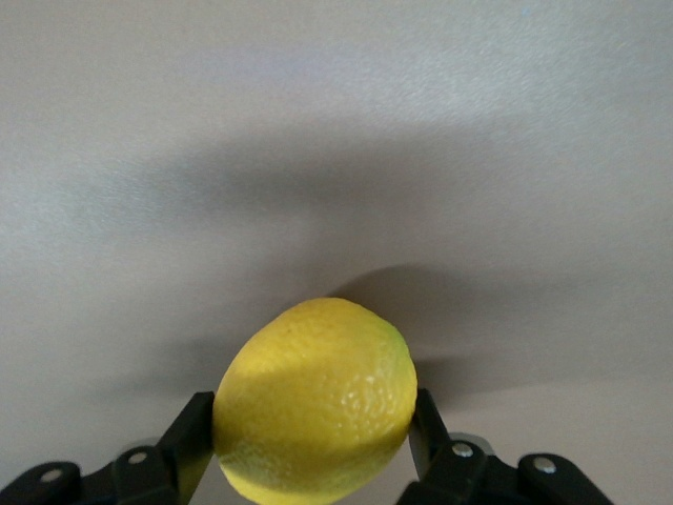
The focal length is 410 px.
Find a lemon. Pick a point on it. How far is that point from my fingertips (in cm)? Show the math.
Where the fingertips would meet: at (312, 402), depth ≈ 16.4 cm
Lemon: at (313, 405), depth ≈ 11.5 cm
Forward = object depth - fingertip depth = 11.5 - 16.4 = -4.9 cm
Right of the fingertips ≈ 0.4 cm
Down from the fingertips ≈ -1.7 cm
Total distance = √(forward² + right² + down²) = √((-4.9)² + 0.4² + (-1.7)²) = 5.2 cm
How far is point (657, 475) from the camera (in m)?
0.17
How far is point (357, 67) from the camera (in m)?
0.14
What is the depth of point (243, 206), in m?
0.17
